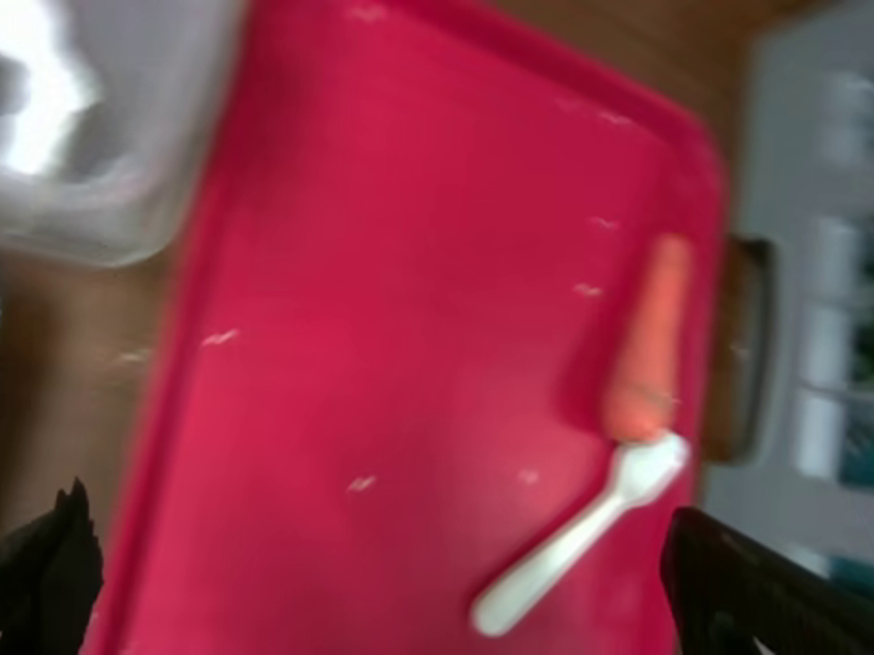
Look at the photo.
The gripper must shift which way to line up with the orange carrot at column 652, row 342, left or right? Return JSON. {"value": "right"}
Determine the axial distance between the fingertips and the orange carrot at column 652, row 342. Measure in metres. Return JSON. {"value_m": 0.216}
